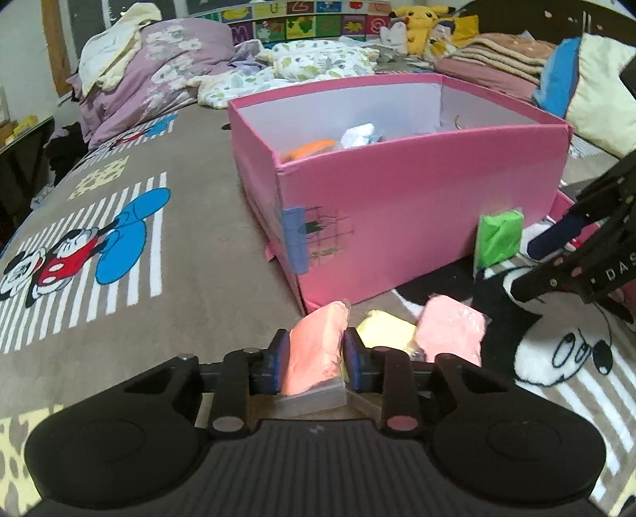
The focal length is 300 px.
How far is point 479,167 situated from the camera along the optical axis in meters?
0.161

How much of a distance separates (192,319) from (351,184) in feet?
0.481

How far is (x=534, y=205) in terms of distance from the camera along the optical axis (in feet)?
0.722

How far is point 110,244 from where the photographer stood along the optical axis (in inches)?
11.34

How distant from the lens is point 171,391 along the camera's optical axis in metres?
0.070

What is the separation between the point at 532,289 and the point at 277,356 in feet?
0.504

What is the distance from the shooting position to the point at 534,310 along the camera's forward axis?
17.5cm

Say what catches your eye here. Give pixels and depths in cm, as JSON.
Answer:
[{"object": "pink clay bag", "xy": [451, 336], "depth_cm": 15.5}, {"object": "plush toy", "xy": [417, 20], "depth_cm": 125.8}, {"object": "yellow clay bag", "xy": [387, 332], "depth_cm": 16.9}, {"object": "pink box", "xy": [417, 222], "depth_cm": 17.2}, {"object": "Mickey blanket", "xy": [119, 254], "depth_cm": 27.1}, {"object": "orange clay bag", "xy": [315, 350], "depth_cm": 14.2}]

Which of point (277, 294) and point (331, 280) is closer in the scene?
point (331, 280)

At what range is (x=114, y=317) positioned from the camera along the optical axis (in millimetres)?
206

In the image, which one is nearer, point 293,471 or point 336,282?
point 293,471

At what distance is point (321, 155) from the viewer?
12.4 cm

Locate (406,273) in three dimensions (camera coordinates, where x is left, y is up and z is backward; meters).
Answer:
(-0.063, -0.006, -0.202)

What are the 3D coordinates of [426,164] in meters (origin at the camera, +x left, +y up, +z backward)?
(-0.059, 0.054, -0.146)

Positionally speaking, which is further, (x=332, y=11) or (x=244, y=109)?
(x=332, y=11)

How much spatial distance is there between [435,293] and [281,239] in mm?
114

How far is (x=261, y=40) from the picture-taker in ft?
4.170

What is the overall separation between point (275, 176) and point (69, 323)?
24.2cm
